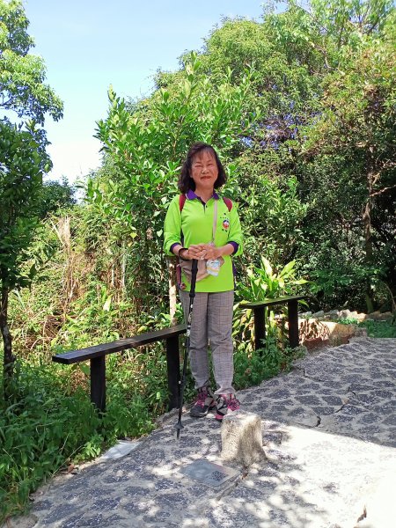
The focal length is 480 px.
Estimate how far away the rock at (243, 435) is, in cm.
289.6
